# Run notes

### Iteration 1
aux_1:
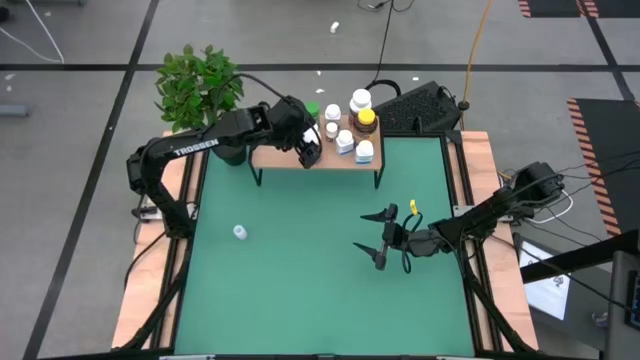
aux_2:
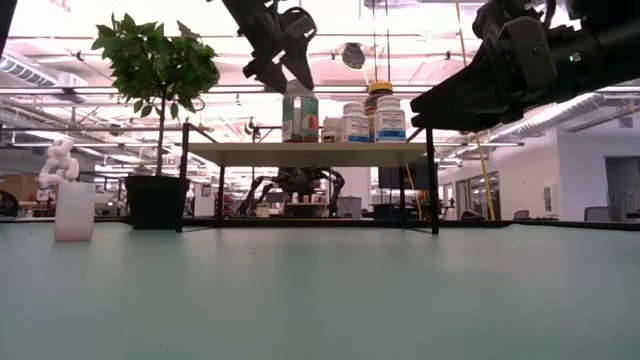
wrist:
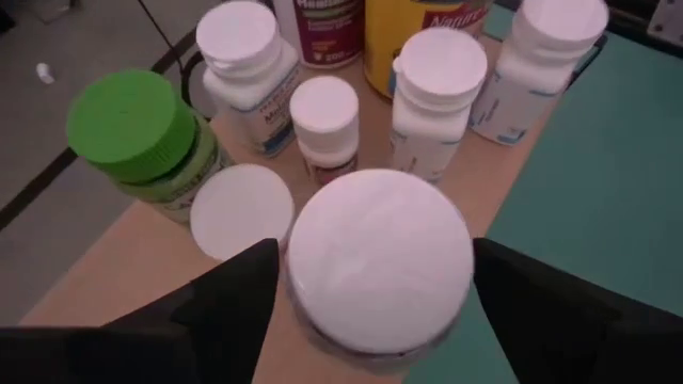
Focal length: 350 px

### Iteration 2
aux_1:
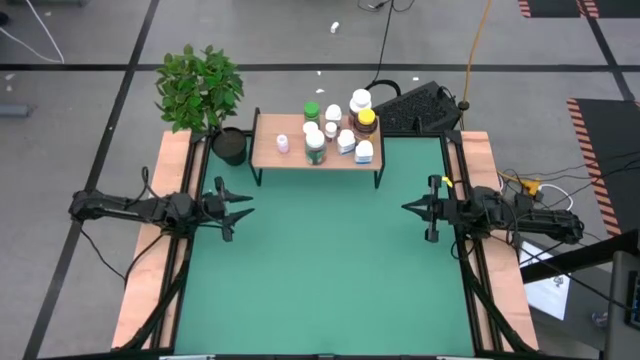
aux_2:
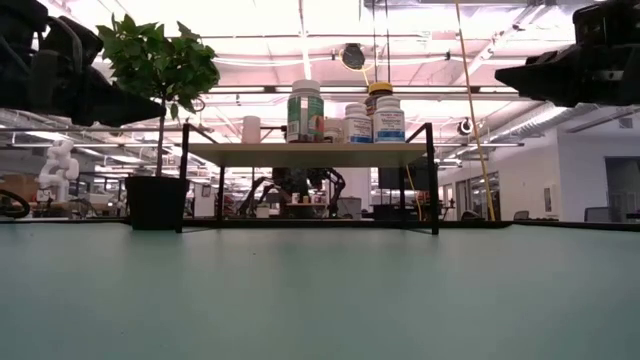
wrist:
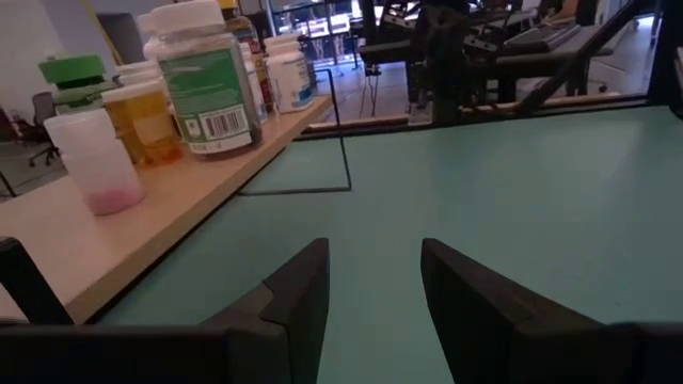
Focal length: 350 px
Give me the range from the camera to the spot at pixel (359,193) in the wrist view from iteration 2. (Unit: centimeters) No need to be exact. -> 50
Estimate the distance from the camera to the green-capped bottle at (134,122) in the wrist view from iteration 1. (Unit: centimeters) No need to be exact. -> 12
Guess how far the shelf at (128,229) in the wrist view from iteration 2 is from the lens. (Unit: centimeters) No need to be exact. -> 19
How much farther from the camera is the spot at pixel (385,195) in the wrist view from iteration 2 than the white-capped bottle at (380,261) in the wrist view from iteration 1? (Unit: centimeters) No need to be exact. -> 39
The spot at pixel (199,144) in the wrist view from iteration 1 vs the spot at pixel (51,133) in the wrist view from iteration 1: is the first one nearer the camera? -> yes
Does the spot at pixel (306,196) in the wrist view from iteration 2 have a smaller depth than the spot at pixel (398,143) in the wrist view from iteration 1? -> no
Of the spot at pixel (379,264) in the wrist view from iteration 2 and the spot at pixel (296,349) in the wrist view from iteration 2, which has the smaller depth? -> spot at pixel (296,349) in the wrist view from iteration 2
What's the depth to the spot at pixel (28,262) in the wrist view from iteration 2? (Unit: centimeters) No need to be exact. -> 12
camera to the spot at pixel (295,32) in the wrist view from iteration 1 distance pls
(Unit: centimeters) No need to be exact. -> 23
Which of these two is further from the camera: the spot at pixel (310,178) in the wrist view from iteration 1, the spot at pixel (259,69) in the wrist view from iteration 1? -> spot at pixel (310,178) in the wrist view from iteration 1
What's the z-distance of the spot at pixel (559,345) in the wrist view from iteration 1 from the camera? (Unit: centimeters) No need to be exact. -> 7
